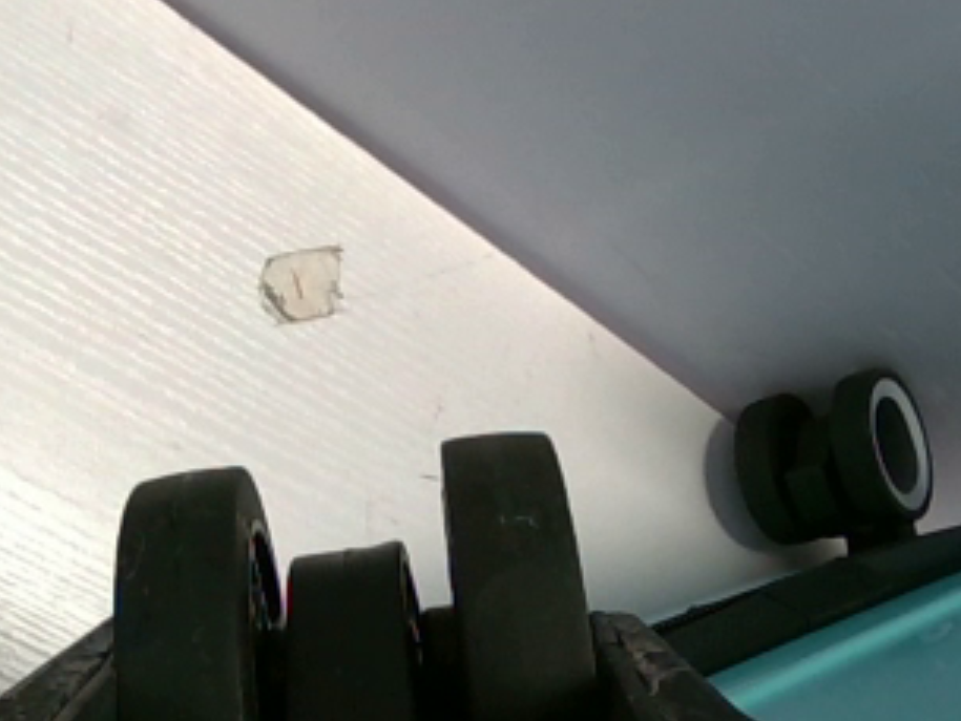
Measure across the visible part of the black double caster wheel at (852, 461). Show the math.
Actual size ≈ 6.4 cm
Opposite edges: (740, 489), (926, 443)
Apparent size = √((926 − 740)² + (489 − 443)²) = 192 px
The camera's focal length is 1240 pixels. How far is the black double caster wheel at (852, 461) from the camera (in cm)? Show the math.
Distance = focal length × actual size / apparent size = 1240 × 6.4 / 192 = 41.3 cm
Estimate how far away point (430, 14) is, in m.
0.32
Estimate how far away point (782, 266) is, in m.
0.37
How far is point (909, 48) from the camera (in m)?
0.28
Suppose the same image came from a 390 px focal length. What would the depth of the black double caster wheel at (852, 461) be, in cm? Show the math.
Distance = focal length × actual size / apparent size = 390 × 6.4 / 192 = 13.0 cm
